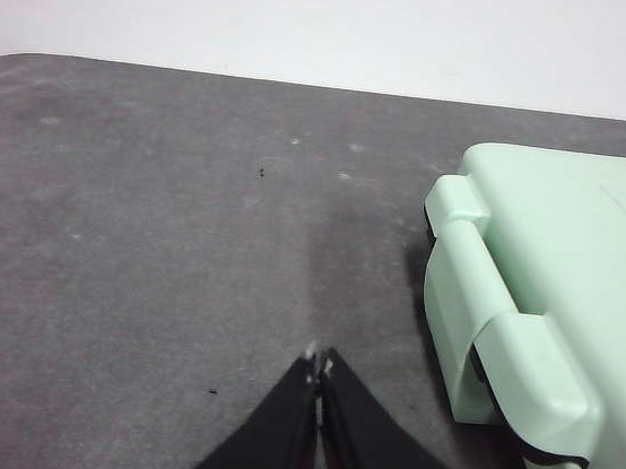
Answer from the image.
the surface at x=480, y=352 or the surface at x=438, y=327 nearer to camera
Closer: the surface at x=480, y=352
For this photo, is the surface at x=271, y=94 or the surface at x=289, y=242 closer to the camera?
I'd say the surface at x=289, y=242.
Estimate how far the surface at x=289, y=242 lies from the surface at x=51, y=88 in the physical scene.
About 14.5 inches apart.
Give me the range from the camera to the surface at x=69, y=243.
It's about 13.1 inches away.
